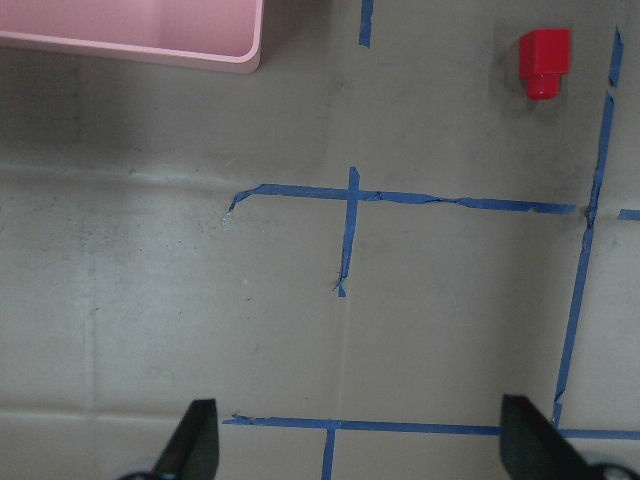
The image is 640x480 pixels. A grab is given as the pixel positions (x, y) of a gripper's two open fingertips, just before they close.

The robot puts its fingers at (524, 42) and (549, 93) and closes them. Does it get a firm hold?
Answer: No

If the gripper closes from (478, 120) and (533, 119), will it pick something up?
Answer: No

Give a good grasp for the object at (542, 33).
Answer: [[504, 72], [573, 47]]

